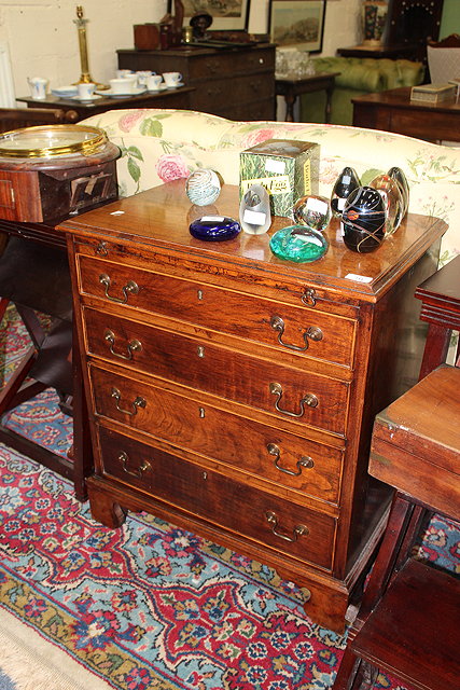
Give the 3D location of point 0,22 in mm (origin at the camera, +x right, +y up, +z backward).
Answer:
(-1294, 1820, -3670)

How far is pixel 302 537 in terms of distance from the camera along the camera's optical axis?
65.7 inches

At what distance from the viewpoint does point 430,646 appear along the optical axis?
4.55 feet

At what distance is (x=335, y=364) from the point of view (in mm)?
1397

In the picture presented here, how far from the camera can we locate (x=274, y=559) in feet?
5.68

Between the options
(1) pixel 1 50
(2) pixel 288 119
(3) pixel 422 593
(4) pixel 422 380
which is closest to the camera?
(4) pixel 422 380

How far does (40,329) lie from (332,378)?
149cm

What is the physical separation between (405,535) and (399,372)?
0.40m

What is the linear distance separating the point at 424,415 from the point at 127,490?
1139 mm

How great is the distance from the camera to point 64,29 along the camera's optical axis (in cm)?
406

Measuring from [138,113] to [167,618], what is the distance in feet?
5.13

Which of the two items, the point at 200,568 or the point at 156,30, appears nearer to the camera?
the point at 200,568

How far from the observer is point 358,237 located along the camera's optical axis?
1.40m

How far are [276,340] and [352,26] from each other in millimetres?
6848

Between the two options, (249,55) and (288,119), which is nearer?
(249,55)

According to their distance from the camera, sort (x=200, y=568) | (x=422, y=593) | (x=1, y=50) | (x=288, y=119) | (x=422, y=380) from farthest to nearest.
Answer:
(x=288, y=119) → (x=1, y=50) → (x=200, y=568) → (x=422, y=593) → (x=422, y=380)

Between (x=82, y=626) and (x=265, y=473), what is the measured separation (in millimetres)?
669

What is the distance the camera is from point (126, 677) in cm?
163

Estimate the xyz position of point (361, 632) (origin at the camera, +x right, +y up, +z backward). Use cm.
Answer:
(29, -62, -141)

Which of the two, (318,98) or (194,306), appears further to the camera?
(318,98)

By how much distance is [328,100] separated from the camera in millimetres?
5949

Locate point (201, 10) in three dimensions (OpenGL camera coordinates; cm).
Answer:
(-22, 259, -505)

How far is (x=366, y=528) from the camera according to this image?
68.2 inches
